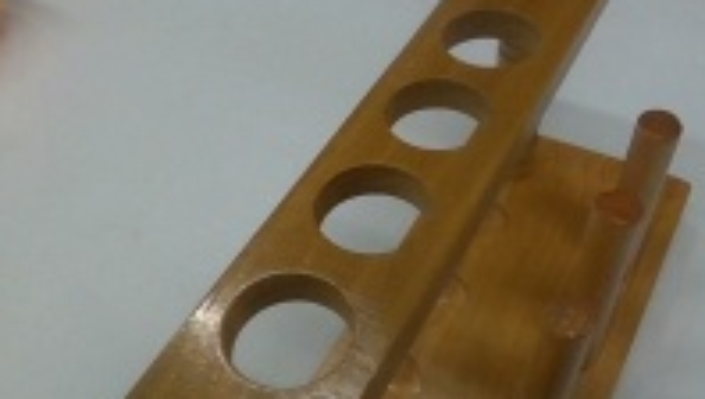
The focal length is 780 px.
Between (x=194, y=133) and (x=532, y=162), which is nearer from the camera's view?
(x=532, y=162)

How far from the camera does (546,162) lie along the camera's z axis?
252 mm

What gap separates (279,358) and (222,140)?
9.8 centimetres

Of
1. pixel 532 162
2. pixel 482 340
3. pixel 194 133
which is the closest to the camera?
pixel 482 340

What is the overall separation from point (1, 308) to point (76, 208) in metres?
0.045

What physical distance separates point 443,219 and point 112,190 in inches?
6.46

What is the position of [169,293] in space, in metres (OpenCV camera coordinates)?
(-0.059, 0.030, 0.244)

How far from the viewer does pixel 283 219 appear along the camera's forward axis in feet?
0.492

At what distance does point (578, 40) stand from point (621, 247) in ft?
0.170

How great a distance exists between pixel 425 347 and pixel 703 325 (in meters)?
0.080

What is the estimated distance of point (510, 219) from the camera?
23.8 cm

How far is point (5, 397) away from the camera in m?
0.222

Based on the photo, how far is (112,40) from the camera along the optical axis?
1.108 feet

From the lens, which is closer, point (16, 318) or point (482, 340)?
point (482, 340)

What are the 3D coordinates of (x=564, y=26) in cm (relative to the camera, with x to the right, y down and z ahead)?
(4.9, -4.1, 18.7)

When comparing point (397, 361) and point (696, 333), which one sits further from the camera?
point (696, 333)

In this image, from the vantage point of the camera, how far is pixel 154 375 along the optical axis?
0.421ft

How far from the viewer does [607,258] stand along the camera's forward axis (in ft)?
0.555

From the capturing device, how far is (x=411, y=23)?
0.332 m

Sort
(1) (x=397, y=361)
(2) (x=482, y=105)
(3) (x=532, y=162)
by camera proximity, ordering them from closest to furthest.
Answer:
(1) (x=397, y=361) < (2) (x=482, y=105) < (3) (x=532, y=162)

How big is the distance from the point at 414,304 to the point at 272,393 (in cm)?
3.0

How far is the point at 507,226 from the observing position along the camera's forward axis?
23.7cm

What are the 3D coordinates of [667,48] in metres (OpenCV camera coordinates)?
(0.121, -0.059, 0.311)
